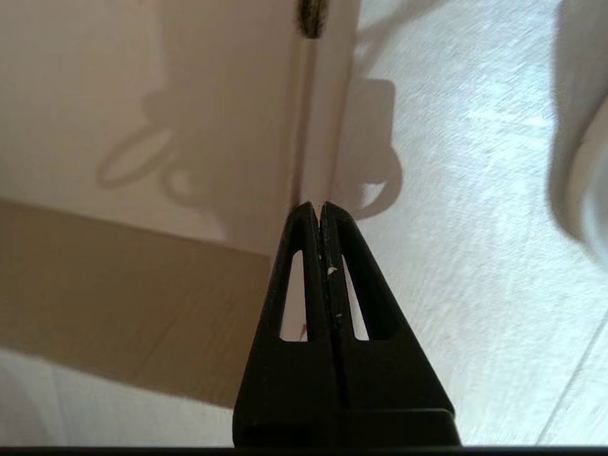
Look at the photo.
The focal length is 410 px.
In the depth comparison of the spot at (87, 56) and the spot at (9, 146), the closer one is the spot at (87, 56).
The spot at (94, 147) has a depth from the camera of twenty-four centimetres.
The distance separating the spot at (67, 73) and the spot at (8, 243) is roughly eleven centimetres.
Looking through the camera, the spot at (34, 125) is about twenty-five centimetres away.
